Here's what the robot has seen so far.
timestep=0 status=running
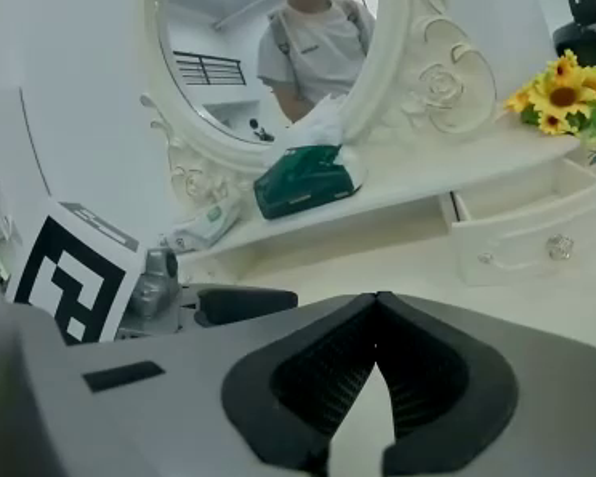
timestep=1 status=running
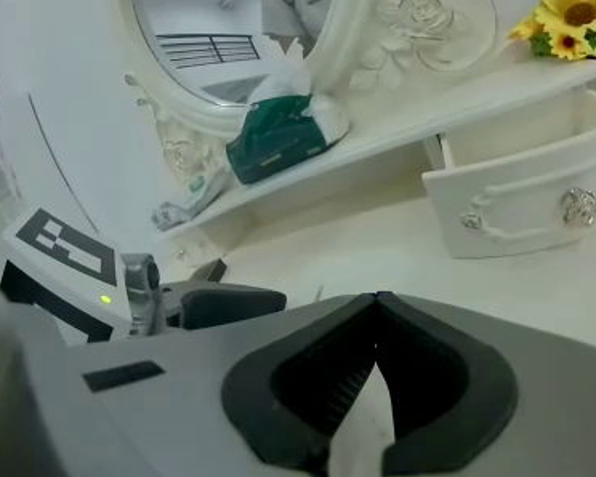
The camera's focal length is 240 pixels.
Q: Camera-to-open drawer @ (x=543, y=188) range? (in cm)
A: Around 8.7 centimetres.
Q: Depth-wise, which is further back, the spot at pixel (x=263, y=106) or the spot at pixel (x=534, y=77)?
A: The spot at pixel (x=263, y=106).
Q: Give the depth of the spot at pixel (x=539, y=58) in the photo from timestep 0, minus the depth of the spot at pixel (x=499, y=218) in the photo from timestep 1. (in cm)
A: 7.2 centimetres.
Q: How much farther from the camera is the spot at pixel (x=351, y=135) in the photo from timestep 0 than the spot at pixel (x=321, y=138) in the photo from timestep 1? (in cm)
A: 8.1 centimetres.
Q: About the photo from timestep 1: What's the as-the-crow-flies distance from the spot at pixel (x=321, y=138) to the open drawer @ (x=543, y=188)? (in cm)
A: Around 22.3 centimetres.
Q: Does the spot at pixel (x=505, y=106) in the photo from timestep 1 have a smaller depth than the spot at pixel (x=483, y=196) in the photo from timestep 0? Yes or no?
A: Yes.
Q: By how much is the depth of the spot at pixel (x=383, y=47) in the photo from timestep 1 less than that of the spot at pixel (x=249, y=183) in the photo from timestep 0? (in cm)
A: 24.3 centimetres.
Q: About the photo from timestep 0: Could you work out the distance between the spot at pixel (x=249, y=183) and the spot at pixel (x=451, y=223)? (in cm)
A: Around 36.0 centimetres.
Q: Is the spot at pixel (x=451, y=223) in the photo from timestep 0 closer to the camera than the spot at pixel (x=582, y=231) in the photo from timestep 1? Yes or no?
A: No.
